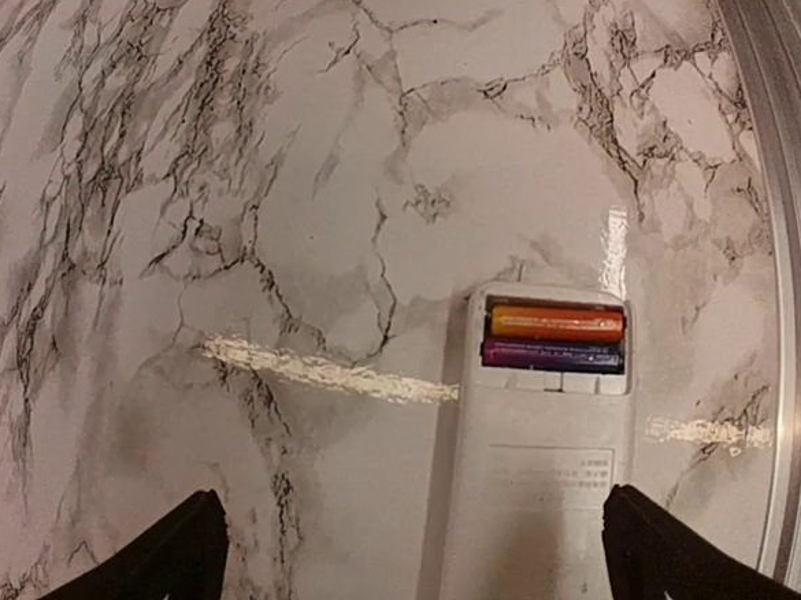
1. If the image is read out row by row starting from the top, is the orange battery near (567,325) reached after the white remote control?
no
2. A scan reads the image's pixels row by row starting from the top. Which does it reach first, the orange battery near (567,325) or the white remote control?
the orange battery
